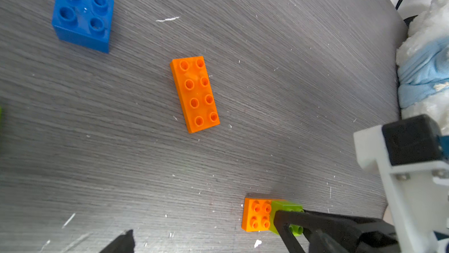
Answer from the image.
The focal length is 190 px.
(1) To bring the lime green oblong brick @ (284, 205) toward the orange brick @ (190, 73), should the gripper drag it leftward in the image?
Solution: Yes
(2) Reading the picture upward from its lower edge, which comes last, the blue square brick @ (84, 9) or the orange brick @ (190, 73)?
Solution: The blue square brick
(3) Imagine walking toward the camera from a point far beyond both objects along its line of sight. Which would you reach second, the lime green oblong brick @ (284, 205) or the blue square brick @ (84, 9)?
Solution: The blue square brick
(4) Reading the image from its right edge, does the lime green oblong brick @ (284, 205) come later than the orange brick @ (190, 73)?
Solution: No
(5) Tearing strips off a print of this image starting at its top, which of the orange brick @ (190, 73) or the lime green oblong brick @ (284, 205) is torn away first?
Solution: The orange brick
